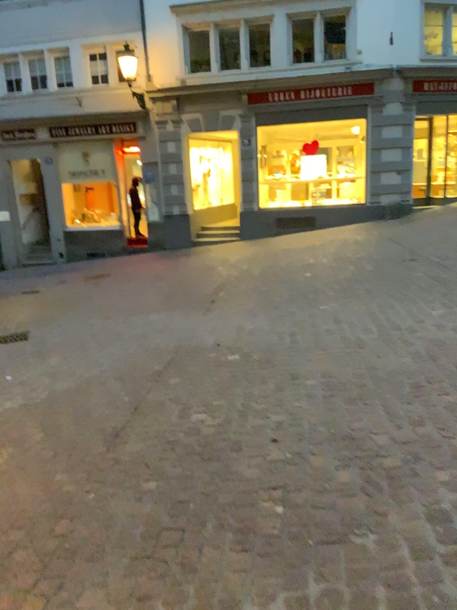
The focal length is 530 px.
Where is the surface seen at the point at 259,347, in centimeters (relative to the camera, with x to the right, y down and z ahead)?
(26, 37, 455)

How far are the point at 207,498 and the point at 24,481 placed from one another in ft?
3.61

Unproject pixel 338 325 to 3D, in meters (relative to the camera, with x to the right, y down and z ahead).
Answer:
(0.99, 0.19, 4.78)

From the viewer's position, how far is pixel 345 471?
7.80ft

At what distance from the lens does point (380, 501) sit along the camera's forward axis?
6.94 ft

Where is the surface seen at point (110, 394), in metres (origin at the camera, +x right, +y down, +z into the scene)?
(-0.88, 0.67, 3.94)

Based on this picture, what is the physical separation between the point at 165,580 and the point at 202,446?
3.29ft

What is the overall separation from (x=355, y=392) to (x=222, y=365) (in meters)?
1.29

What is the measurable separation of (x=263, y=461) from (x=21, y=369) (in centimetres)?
309

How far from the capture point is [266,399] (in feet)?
11.1

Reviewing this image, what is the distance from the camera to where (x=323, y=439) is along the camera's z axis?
2718 millimetres

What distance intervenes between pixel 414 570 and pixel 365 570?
0.16 m

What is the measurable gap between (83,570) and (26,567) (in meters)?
0.26

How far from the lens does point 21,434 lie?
3.45 m

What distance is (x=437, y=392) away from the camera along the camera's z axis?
10.1 feet

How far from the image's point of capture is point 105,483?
2.65 metres

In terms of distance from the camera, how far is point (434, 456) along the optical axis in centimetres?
239

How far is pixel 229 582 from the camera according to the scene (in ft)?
6.00
